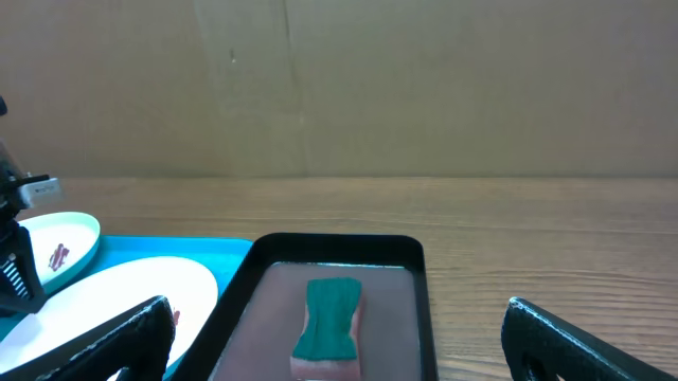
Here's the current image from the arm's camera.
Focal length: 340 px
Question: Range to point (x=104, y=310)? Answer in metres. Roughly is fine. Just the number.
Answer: 0.36

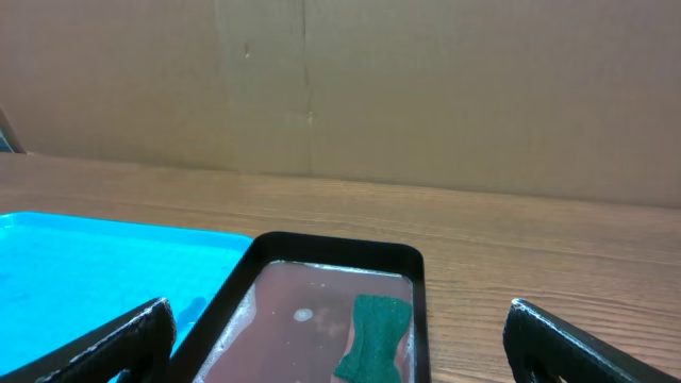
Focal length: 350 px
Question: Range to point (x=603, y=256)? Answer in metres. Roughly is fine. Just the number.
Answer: 0.43

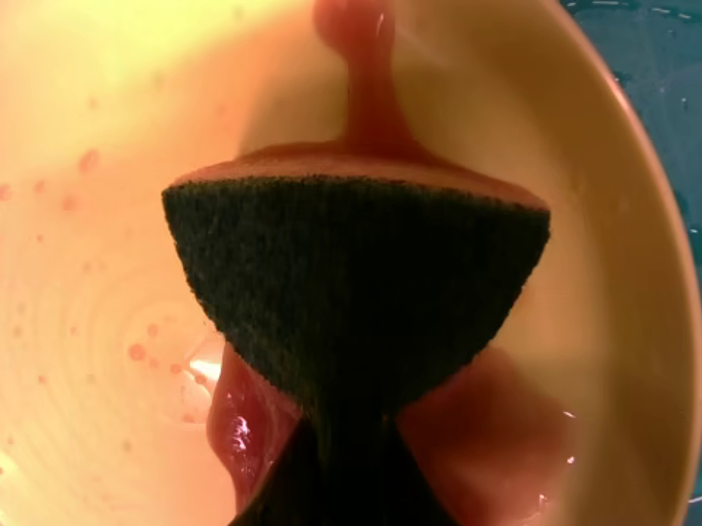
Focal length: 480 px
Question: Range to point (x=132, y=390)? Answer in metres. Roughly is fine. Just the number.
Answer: 0.11

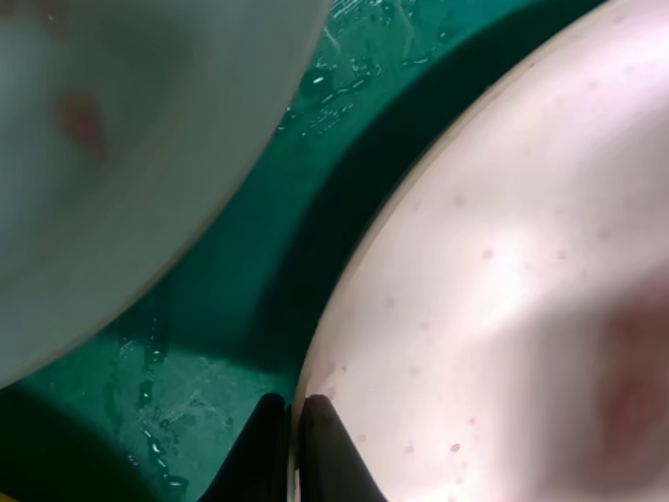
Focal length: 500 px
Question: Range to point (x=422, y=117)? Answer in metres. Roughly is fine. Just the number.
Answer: 0.10

